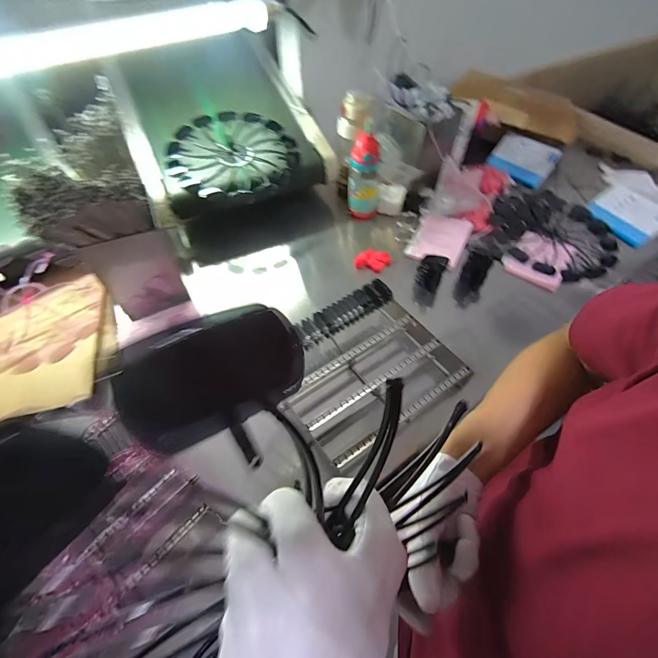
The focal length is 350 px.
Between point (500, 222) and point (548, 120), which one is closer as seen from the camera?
point (500, 222)

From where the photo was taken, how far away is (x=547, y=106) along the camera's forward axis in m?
1.143

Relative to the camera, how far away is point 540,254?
0.886 metres

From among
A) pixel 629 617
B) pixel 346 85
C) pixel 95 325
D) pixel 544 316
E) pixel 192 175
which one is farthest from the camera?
pixel 544 316

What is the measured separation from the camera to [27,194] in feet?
1.708

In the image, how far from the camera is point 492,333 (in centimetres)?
155.8

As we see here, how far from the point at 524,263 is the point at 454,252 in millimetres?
166

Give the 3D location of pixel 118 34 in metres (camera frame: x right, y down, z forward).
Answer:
(-0.817, -1.137, 1.401)

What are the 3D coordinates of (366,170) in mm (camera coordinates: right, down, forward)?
(95, -394, 891)

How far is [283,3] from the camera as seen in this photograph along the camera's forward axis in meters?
0.873

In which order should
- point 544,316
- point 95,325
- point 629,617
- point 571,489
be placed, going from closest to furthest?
point 629,617 < point 571,489 < point 95,325 < point 544,316

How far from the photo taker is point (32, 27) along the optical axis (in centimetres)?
122.1

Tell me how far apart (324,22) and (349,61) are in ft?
0.409

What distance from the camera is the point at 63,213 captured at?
0.534 meters

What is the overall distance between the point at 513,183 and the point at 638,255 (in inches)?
15.43

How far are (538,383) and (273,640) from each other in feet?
1.172

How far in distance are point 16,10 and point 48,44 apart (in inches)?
4.58

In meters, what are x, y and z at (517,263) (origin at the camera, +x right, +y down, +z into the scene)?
(0.464, -0.160, 0.867)

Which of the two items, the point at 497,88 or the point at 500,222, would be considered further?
the point at 497,88

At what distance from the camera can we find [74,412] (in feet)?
2.082

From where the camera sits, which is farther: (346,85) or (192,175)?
(346,85)

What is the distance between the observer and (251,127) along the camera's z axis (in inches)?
38.25

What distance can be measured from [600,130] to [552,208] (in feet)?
1.353
